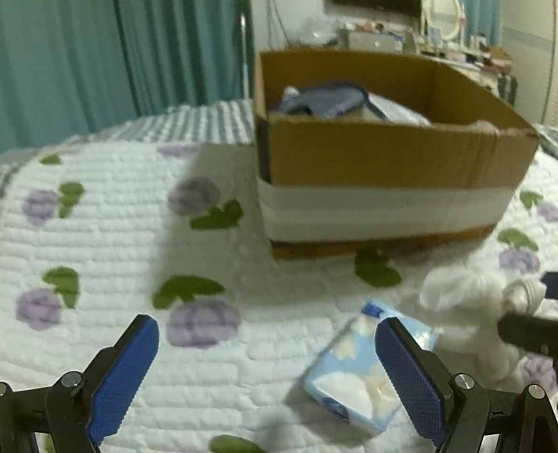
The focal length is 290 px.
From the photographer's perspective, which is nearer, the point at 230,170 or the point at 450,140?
the point at 450,140

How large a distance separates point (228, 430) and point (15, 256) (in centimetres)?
23.3

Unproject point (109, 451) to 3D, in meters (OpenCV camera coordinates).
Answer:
(-0.099, 0.132, 0.111)

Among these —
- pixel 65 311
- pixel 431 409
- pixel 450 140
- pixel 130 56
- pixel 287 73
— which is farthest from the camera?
pixel 130 56

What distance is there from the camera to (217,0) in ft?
5.02

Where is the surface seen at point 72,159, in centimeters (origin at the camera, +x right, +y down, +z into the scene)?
(-22.5, -7.7, 25.6)

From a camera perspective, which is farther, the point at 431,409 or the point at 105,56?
the point at 105,56

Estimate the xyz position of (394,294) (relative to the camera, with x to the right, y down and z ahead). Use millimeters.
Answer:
(83, 48, 194)

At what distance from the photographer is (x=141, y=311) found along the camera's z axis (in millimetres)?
182

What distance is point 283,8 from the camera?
159.1cm

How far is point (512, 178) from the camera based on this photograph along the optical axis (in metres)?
0.17

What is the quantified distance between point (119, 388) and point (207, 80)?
215.1 centimetres

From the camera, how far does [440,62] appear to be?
0.870ft

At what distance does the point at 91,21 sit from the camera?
1064 millimetres

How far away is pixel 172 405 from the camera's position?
13.9 cm

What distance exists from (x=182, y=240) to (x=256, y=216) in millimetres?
66

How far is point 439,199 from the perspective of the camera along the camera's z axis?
176 mm

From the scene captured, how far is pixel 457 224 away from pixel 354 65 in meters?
0.20

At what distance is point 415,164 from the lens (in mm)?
156

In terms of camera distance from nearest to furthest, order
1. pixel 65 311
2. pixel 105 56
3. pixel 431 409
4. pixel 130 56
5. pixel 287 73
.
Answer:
pixel 431 409 < pixel 65 311 < pixel 287 73 < pixel 105 56 < pixel 130 56

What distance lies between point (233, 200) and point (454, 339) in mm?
209

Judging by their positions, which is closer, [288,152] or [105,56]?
[288,152]

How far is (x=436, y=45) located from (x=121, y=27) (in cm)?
223.1
